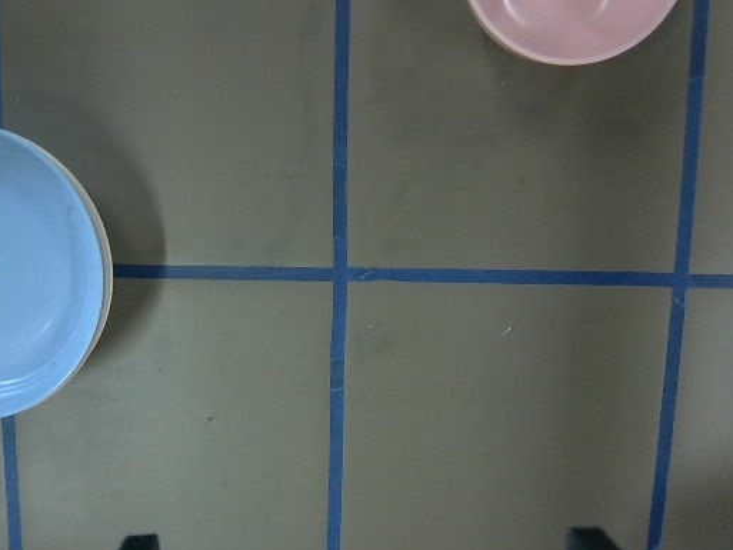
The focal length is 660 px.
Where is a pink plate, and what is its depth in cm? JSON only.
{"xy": [550, 13], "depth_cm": 43.5}
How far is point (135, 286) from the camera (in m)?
0.483
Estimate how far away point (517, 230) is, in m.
0.464
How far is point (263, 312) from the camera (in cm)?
48.0
